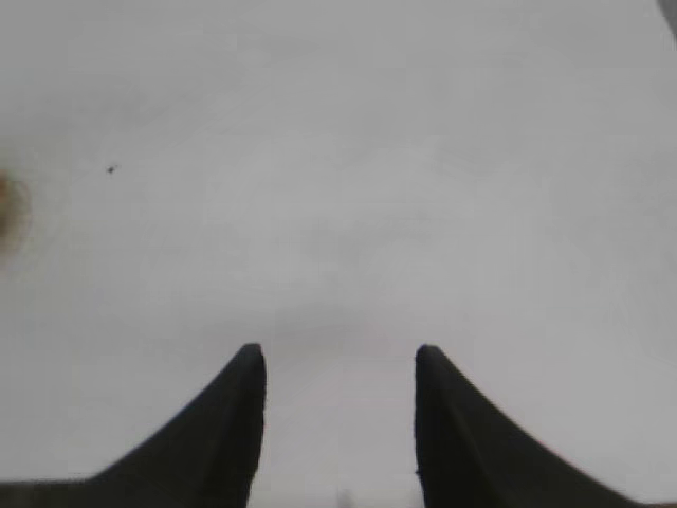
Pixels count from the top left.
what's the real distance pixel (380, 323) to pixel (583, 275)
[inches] About 4.8 in apart.
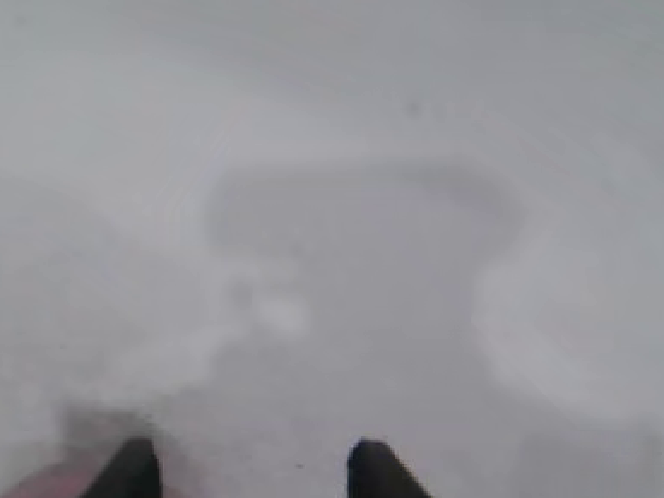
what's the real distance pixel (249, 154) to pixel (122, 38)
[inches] About 2.0 in apart.
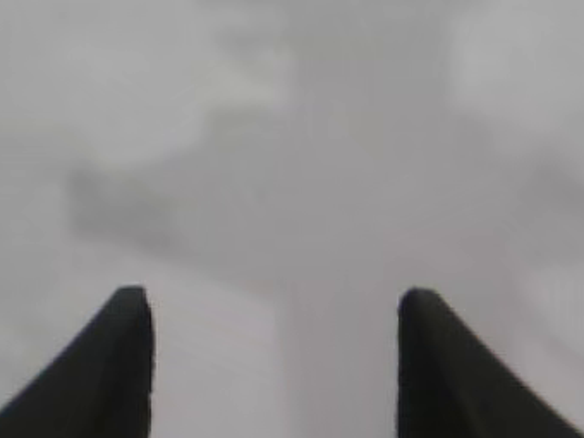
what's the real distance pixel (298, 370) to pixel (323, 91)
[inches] About 3.2 in apart.
